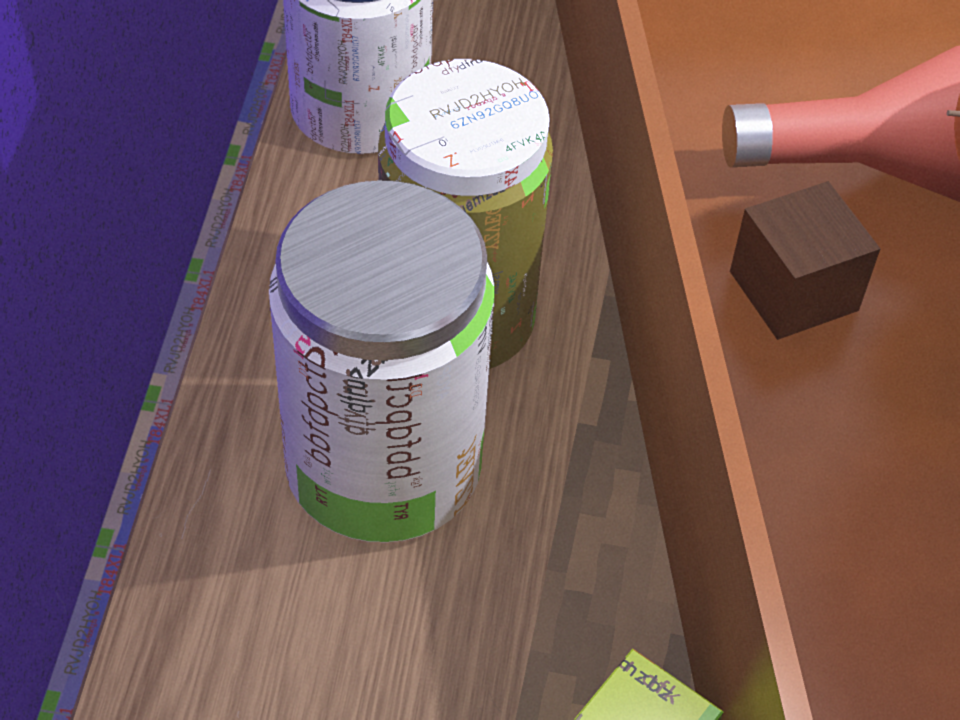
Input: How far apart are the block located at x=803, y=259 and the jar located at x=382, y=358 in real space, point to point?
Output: Straight line: 23.7 cm.
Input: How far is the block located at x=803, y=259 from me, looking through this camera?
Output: That's 77.4 cm.
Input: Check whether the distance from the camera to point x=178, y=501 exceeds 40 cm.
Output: Yes.
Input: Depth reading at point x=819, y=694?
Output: 69.4 cm.
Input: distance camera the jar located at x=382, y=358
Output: Approximately 62.8 cm.
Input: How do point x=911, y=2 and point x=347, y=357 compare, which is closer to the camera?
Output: Looks like point x=347, y=357.
